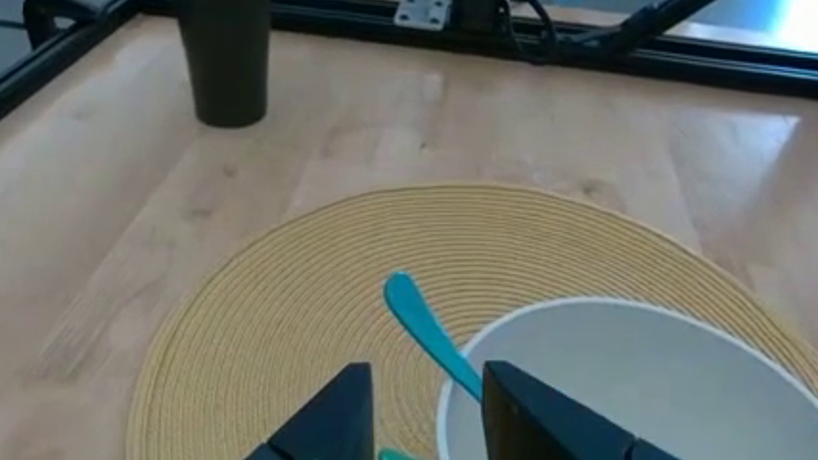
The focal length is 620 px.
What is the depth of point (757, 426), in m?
0.246
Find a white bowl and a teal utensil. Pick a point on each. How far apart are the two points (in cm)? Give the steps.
White bowl: pixel (648, 365), depth: about 26.8 cm
Teal utensil: pixel (405, 298), depth: about 23.1 cm
Difference across the image: about 11.2 cm
Depth difference = 26.8 - 23.1 = 3.7 cm
Distance = sqrt(difference across the image^2 + depth difference^2) = sqrt(11.2^2 + 3.7^2) = 11.8 cm
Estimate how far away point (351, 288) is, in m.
0.368
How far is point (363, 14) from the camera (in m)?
0.651
